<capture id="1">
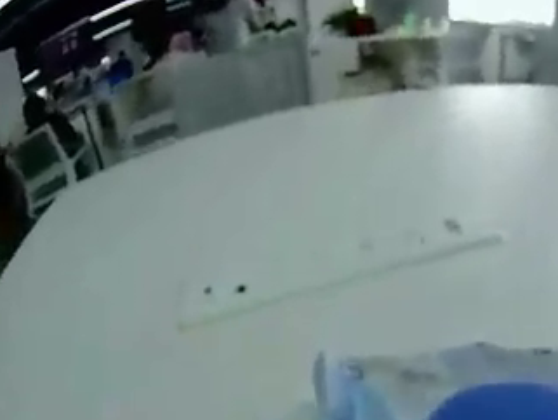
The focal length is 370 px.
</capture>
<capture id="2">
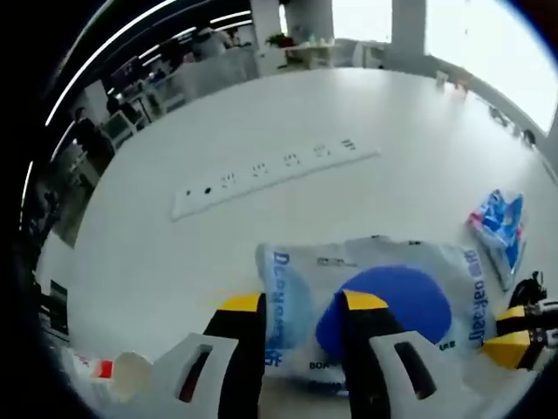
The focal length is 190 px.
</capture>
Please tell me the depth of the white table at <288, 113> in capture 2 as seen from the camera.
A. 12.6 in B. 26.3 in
A
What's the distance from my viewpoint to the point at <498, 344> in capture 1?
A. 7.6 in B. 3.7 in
A
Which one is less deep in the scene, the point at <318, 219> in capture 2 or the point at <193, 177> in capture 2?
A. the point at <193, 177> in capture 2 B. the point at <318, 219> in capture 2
B
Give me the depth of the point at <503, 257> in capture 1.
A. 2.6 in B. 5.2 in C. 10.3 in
C
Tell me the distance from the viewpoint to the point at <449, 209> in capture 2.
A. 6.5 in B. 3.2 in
A
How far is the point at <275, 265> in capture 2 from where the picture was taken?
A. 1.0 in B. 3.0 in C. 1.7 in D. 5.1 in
D
